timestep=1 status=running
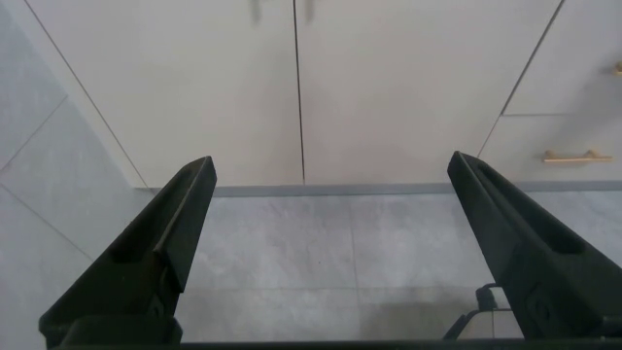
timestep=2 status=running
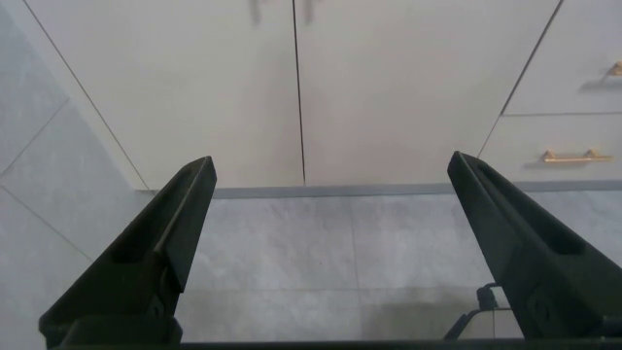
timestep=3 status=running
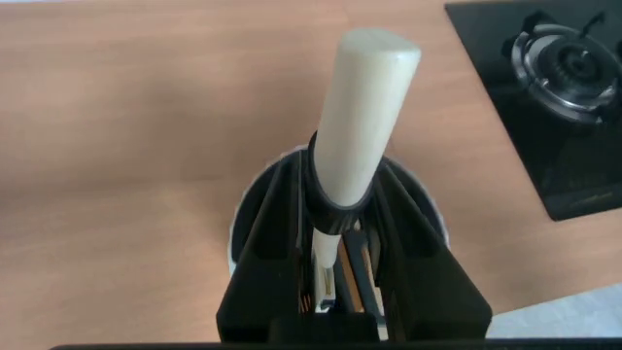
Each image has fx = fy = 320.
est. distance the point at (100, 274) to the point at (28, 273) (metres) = 0.075
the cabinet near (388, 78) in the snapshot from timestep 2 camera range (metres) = 0.602
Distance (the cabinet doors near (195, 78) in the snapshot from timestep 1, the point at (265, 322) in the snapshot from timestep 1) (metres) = 0.569
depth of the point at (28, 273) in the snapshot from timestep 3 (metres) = 0.331
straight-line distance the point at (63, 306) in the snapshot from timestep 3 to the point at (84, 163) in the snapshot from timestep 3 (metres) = 0.162
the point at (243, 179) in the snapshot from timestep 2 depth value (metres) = 0.827
